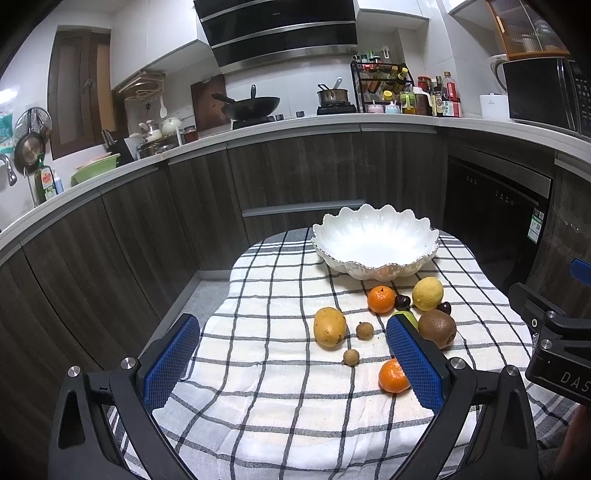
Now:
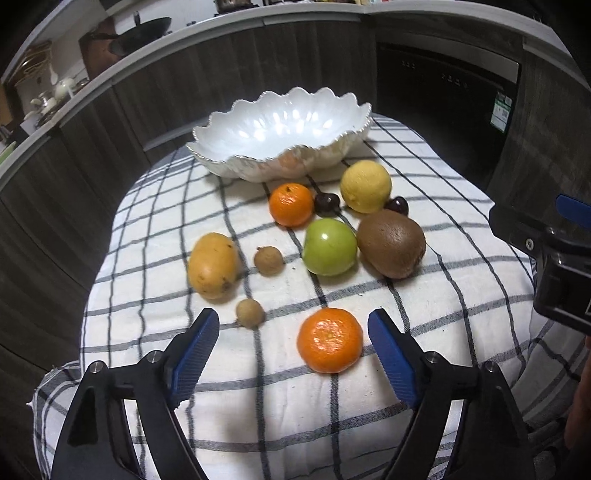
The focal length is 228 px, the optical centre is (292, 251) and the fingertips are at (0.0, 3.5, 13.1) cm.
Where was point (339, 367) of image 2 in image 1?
[400, 387]
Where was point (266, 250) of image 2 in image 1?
[366, 324]
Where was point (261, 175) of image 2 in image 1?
[363, 276]
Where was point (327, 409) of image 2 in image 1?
[387, 415]
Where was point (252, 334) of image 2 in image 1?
[351, 369]
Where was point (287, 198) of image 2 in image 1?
[381, 295]
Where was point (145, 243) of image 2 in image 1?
[268, 301]
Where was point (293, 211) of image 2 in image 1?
[383, 304]
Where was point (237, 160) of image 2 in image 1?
[353, 263]
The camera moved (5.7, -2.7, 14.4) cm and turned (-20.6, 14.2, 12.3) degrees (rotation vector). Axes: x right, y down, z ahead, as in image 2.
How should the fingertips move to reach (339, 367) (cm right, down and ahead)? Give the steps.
Match in image 1: (400, 387)
Lens distortion: too large to triangulate
Estimated depth ≈ 13.2 cm
Right of the camera ≈ 3.0 cm
Down from the camera ≈ 7.6 cm
Offset = (right, down, depth) - fingertips = (3.0, 7.6, 13.2) - (0.0, 3.5, 13.1) = (3.0, 4.1, 0.1) cm
Is that point where the fingertips would close? no
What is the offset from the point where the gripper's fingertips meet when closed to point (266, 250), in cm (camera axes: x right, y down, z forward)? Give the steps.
Match in image 1: (366, 324)
Lens distortion: too large to triangulate
Estimated depth ≈ 20.1 cm
Right of the camera = (x - centre x) * depth / focal length = (266 - 292) * 20.1 / 228 = -2.3 cm
Down from the camera = (y - centre y) * depth / focal length = (250 - 251) * 20.1 / 228 = -0.1 cm
Offset = (right, down, depth) - fingertips = (-2.3, -0.1, 20.1) - (0.0, 3.5, 13.1) = (-2.3, -3.6, 7.0) cm
Is that point where the fingertips would close? no
